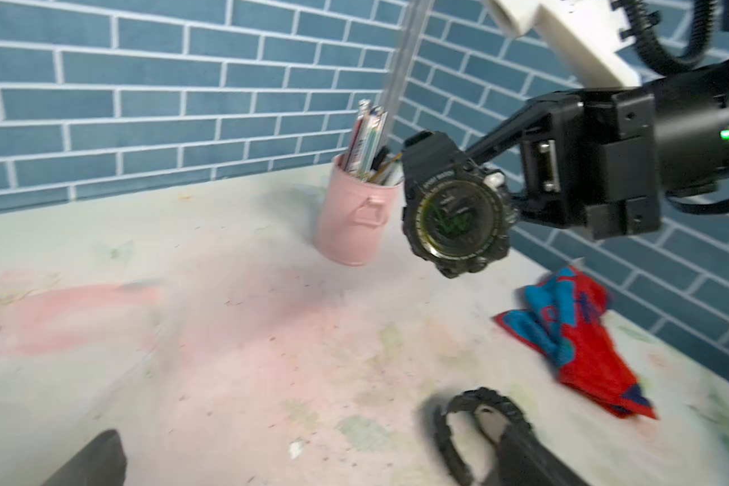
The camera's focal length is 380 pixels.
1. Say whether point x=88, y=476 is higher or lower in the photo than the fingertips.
lower
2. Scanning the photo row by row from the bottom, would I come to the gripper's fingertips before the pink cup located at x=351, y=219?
yes
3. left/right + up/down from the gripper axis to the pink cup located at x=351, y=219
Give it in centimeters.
5.1 centimeters right, 12.6 centimeters down
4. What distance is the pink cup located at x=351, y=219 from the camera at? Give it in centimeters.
47.0 centimeters
